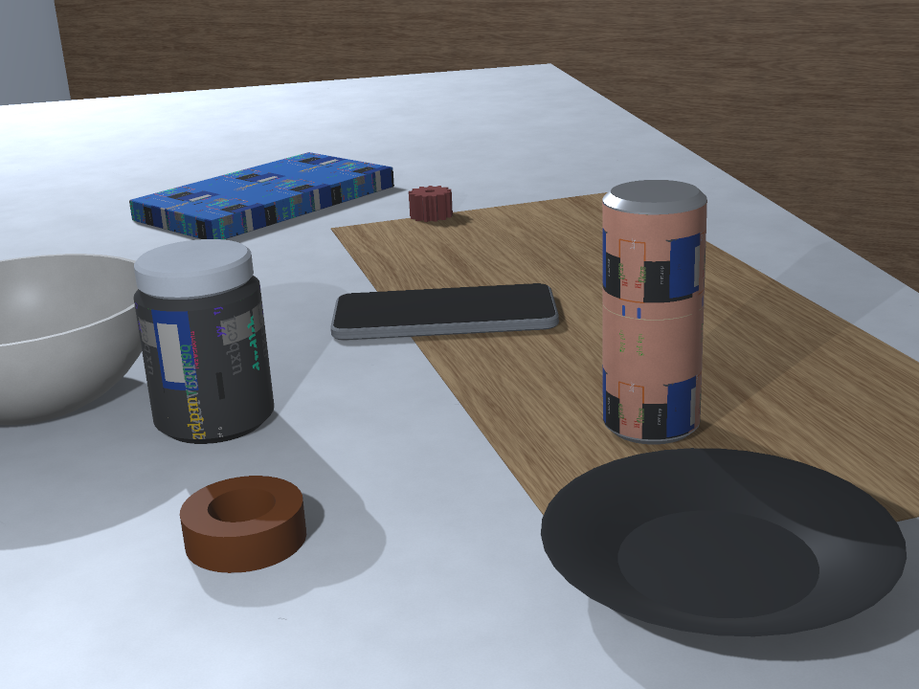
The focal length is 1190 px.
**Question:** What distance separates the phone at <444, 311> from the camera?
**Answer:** about 822 mm

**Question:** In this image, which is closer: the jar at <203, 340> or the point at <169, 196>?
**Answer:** the jar at <203, 340>

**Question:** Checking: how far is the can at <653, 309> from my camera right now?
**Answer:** about 608 mm

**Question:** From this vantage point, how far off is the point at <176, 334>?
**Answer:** about 639 mm

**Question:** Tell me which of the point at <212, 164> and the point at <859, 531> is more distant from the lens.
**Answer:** the point at <212, 164>

